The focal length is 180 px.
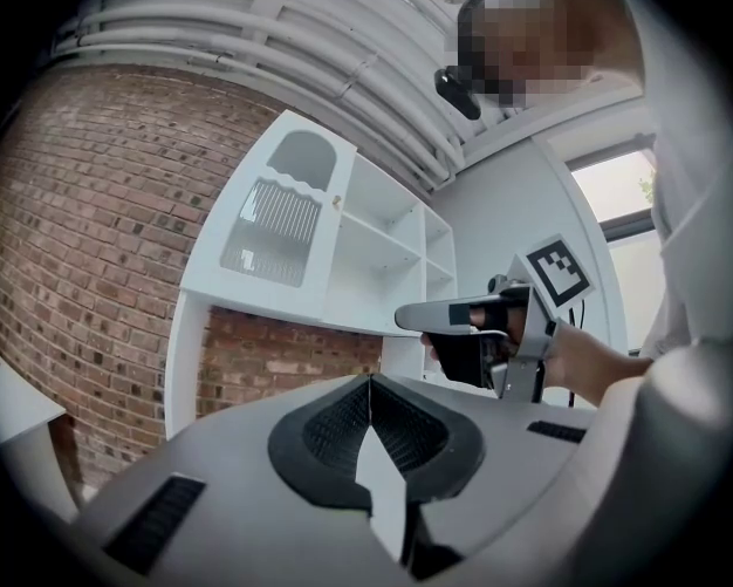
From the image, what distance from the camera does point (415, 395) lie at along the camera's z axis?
0.08 meters

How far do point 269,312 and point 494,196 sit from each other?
157.0 centimetres

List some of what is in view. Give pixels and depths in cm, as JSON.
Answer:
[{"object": "door", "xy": [281, 216], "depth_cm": 37.8}]

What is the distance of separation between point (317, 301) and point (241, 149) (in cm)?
87.5

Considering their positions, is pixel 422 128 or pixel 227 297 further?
pixel 422 128

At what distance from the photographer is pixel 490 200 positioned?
42.42 inches

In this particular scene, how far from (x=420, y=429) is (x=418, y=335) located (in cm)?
60.4

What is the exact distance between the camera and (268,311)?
364 mm

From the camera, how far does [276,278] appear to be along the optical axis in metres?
0.35

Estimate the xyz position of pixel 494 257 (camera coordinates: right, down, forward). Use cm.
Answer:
(84.1, -23.6, 99.3)

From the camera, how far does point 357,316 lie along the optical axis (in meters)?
0.76

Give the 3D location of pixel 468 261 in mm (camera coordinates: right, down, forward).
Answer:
(726, -223, 1135)

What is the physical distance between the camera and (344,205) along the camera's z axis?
0.81m

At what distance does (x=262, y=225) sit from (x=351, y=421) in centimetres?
41.2

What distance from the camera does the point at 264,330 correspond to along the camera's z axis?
0.59m

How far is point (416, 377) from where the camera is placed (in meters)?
0.61

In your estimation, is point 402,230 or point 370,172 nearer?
point 370,172

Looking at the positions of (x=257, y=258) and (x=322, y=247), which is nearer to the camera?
(x=257, y=258)
